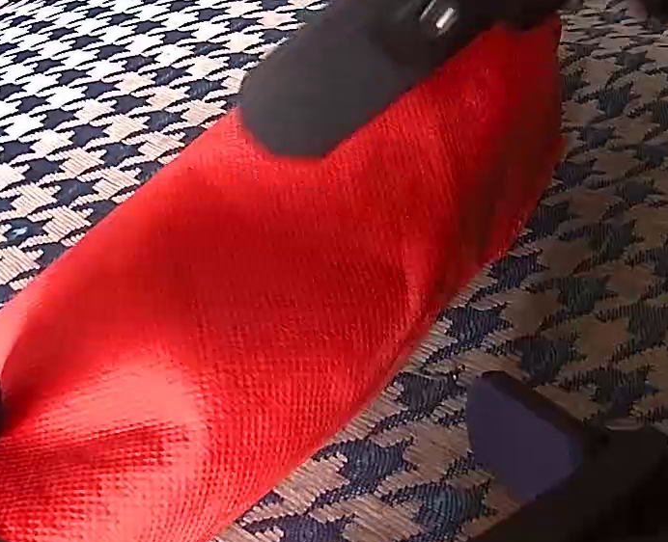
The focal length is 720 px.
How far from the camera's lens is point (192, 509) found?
5.54 inches

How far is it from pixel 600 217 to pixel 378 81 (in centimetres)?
12.8

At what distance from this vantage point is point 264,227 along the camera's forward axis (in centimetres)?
16.4

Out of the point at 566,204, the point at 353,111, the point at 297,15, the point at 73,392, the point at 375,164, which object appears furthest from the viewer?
the point at 297,15

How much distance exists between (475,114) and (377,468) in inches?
3.52

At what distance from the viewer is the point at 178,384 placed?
0.143 metres

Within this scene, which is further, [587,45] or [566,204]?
[587,45]

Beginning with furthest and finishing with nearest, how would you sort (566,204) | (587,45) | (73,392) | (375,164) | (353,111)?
1. (587,45)
2. (566,204)
3. (375,164)
4. (73,392)
5. (353,111)

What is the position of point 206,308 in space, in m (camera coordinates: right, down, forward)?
(-0.027, 0.008, 0.152)

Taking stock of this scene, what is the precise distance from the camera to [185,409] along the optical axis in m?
0.141

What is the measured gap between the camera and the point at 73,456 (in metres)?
0.135

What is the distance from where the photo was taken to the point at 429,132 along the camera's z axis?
0.557 ft

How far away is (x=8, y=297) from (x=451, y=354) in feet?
0.478

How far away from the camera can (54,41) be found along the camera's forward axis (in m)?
0.344

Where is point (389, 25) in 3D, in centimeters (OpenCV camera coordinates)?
(0.9, -3.8, 10.8)

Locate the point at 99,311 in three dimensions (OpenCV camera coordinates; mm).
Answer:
(-51, 9, 152)

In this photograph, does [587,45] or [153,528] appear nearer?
[153,528]

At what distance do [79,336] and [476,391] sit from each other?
0.276ft

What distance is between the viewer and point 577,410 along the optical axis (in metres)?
0.172

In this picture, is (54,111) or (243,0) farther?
(243,0)

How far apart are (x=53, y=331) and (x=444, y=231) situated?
0.305 ft

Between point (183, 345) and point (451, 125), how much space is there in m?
0.082

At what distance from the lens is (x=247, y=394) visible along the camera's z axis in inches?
5.71
